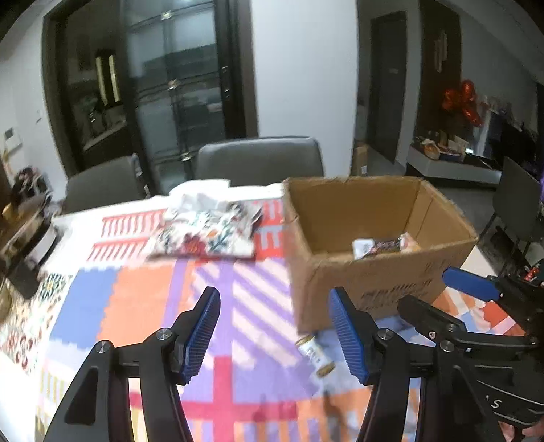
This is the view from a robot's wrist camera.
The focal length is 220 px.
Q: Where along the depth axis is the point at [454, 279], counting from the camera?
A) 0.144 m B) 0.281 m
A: A) 0.144 m
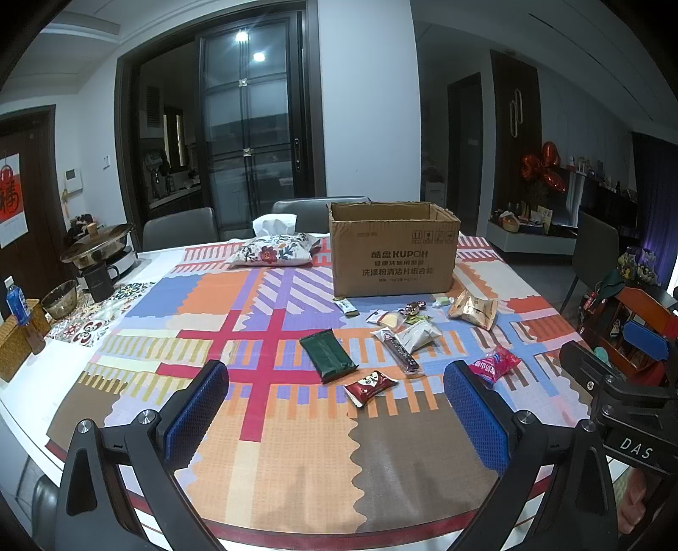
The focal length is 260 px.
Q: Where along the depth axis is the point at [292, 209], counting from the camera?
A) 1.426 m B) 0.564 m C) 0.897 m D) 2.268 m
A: C) 0.897 m
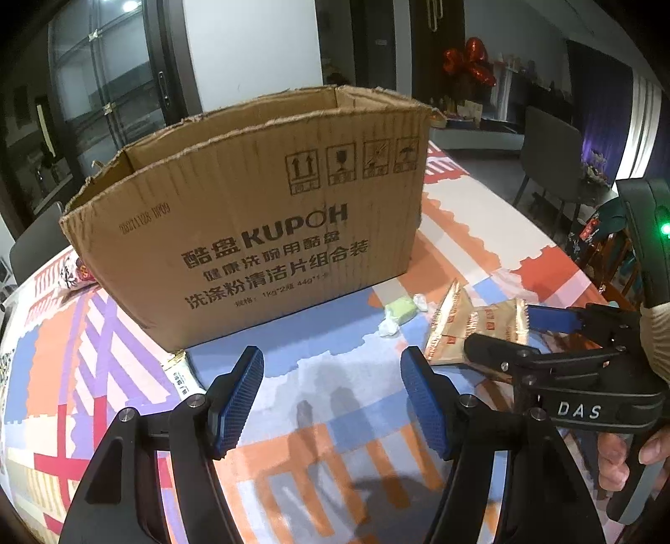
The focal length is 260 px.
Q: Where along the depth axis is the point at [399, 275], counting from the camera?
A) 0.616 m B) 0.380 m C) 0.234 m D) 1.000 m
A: C) 0.234 m
